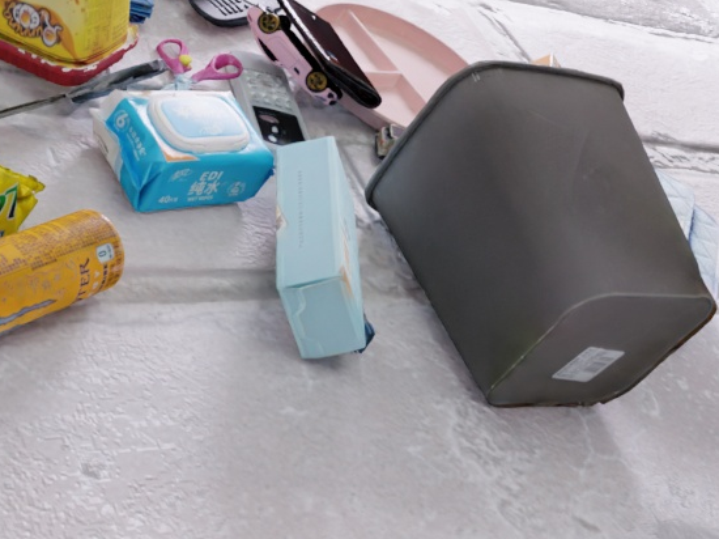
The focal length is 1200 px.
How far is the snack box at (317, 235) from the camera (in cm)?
91.8
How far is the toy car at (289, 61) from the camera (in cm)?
113.4
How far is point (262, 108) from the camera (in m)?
1.09
